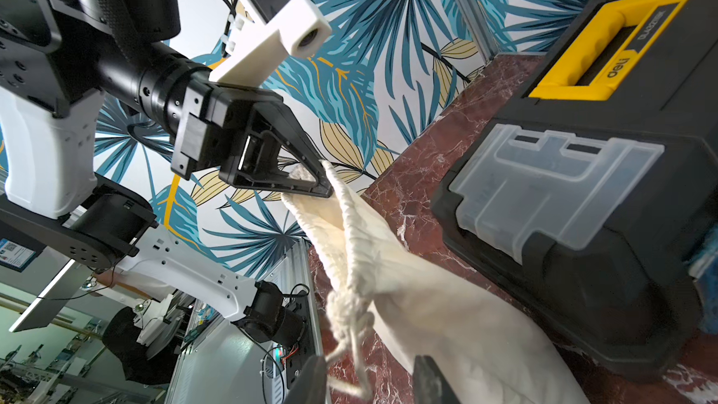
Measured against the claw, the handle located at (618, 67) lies right.
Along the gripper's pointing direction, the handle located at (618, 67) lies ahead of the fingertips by 19.5 cm.
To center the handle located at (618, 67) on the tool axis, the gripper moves 20.6 cm right and 8.4 cm up.
